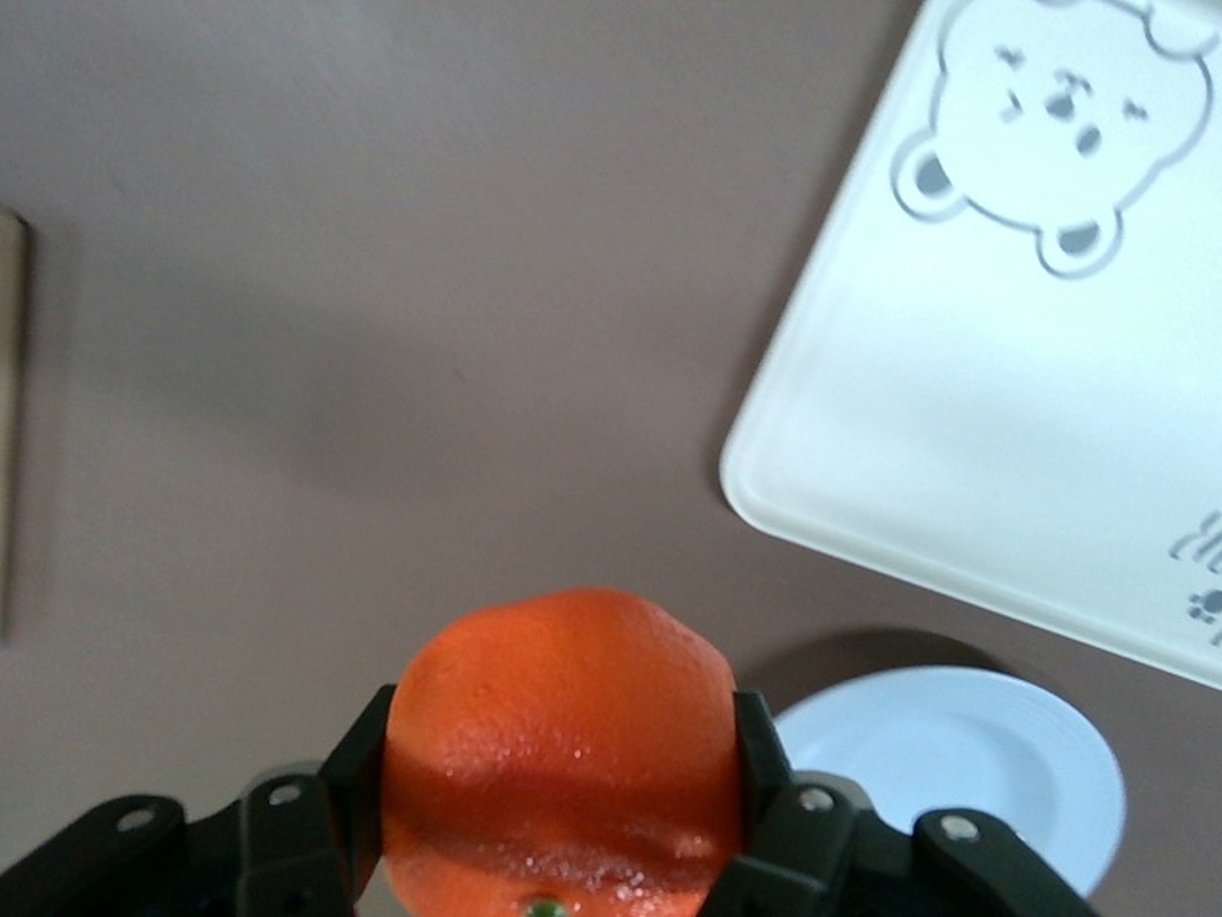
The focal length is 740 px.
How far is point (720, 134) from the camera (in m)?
0.306
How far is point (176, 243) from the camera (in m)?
0.325
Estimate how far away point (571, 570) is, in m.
0.378
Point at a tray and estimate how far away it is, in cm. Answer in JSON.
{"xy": [982, 411], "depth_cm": 34.0}
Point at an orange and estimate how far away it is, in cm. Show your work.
Position in the image: (562, 759)
Endpoints: (384, 752), (736, 752)
Apparent size = 736 - 384 = 352 px
Actual size ≈ 6.2 cm
Depth = focal length * actual size / apparent size = 740 * 6.2 / 352 = 13.0 cm
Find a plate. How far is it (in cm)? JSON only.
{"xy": [936, 736], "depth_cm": 39.7}
